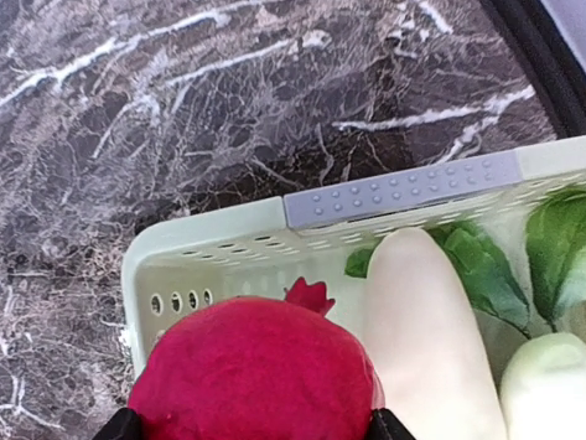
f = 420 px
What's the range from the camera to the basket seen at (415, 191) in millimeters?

Approximately 132 mm.

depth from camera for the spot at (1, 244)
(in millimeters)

Approximately 264 mm.

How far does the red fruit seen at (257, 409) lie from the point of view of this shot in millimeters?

Approximately 80 mm.

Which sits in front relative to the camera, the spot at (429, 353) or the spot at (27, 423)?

The spot at (429, 353).

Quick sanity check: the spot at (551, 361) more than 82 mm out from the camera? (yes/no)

Yes.

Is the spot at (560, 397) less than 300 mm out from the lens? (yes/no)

Yes.

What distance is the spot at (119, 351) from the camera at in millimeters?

Approximately 235 mm.

